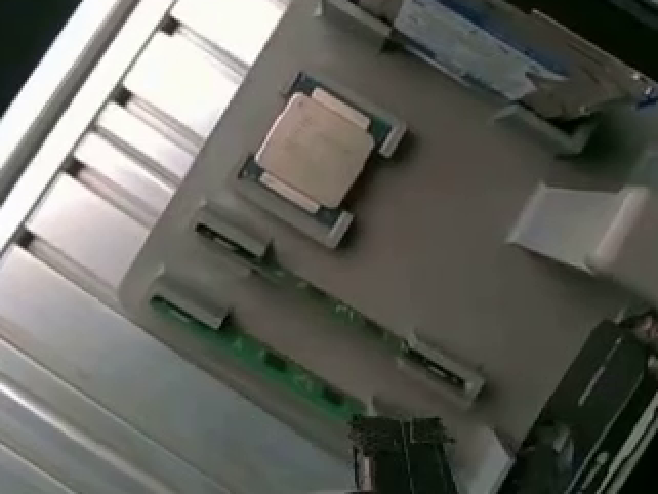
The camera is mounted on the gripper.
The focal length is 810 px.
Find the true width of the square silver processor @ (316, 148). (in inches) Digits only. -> 1.7
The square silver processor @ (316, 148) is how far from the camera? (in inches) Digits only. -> 14.0
